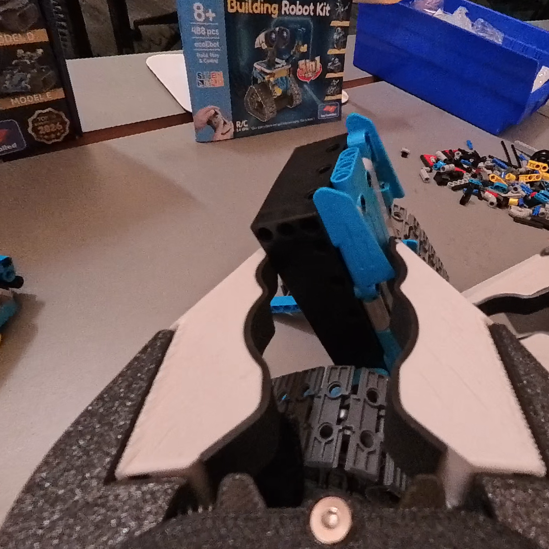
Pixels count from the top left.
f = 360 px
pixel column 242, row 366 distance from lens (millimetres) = 83
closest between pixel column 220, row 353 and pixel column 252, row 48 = pixel column 220, row 353
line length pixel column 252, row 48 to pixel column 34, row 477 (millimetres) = 381
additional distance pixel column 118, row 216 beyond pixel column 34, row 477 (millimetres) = 237
